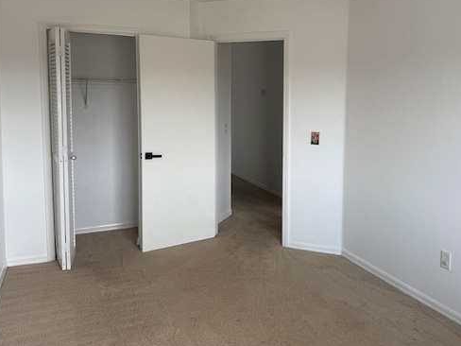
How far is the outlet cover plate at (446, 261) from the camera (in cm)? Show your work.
Edge pixels: (445, 251), (444, 269)
True size ≈ 12.5 cm
Apparent size = √((445 − 444)² + (269 − 251)²) = 18 px
Focal length ≈ 400 px
Depth = focal length × true size / apparent size = 400 × 12.5 / 18 = 277.8 cm
